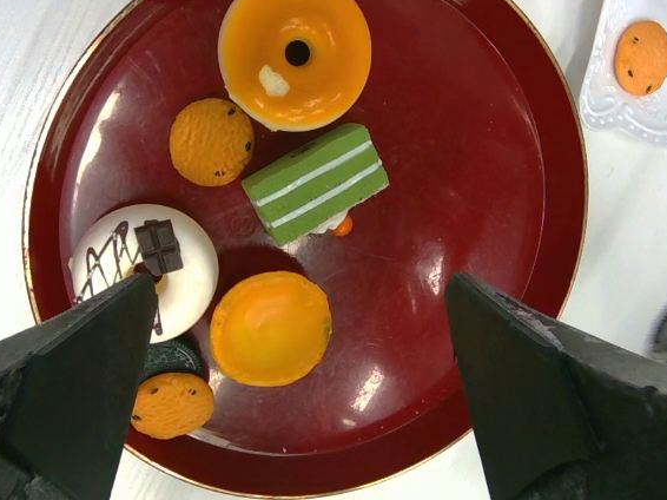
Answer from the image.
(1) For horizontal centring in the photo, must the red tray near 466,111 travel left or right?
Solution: left
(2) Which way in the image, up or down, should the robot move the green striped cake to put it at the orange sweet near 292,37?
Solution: up
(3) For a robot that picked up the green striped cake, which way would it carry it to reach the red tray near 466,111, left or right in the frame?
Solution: right
